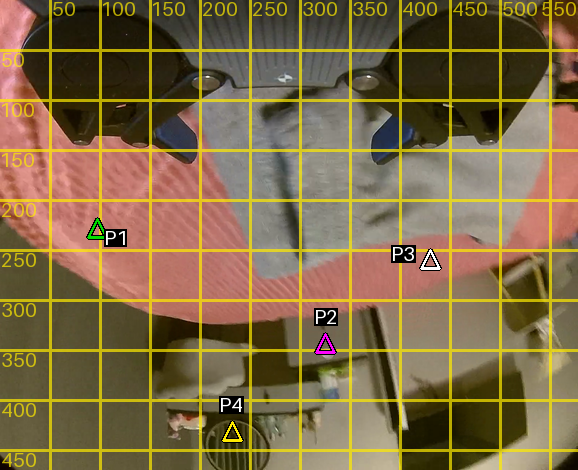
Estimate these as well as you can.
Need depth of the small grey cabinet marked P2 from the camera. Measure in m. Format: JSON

{"estimate_m": 1.298}

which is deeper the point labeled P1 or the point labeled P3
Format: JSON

{"estimate": "point labeled P3"}

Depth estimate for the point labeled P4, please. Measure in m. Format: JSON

{"estimate_m": 1.321}

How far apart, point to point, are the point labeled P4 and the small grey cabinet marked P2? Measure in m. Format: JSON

{"estimate_m": 0.894}

